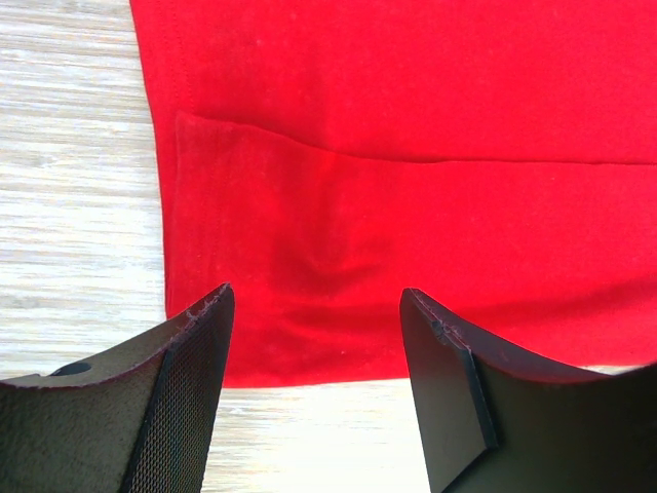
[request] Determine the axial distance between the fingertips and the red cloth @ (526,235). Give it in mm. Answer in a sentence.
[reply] Depth-wise, along the approach, the red cloth @ (526,235) lies in front of the fingers by 55 millimeters.
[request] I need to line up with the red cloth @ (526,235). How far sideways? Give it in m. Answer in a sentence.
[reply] Taken left-right from the claw, the red cloth @ (526,235) is located 0.105 meters right.
